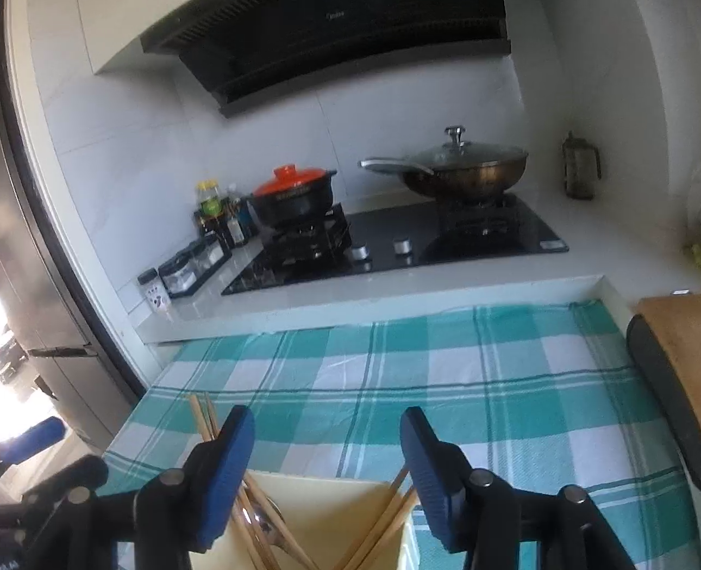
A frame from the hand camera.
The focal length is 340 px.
### Can you see whether the surface at (565, 252) or the surface at (609, 371) is farther from the camera?
surface at (565, 252)

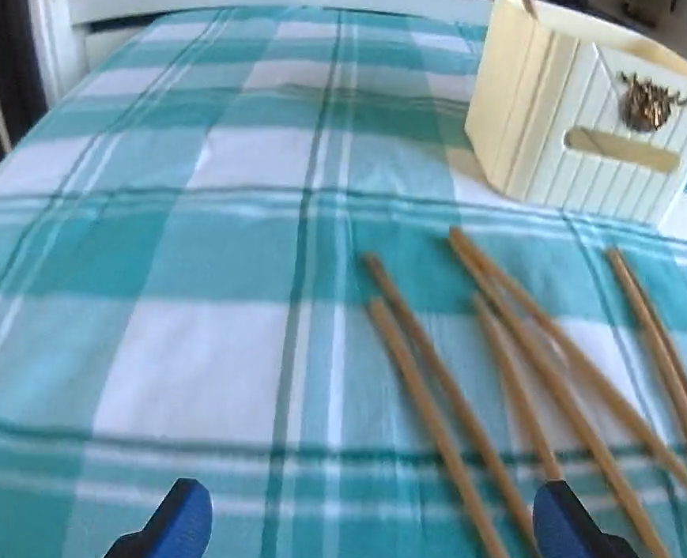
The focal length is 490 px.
### Can you see whether the surface at (56, 389) or the surface at (601, 194) is farther from the camera?
surface at (601, 194)

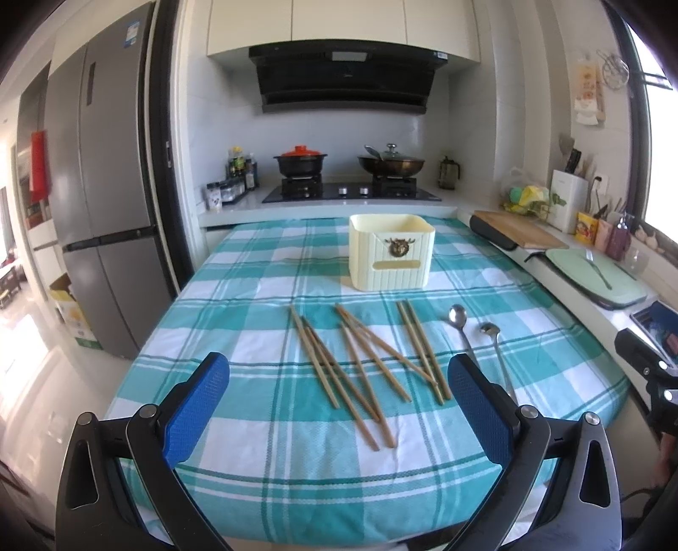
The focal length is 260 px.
### Can you see whether the surface at (492, 229) or the surface at (403, 405) is farther from the camera?
surface at (492, 229)

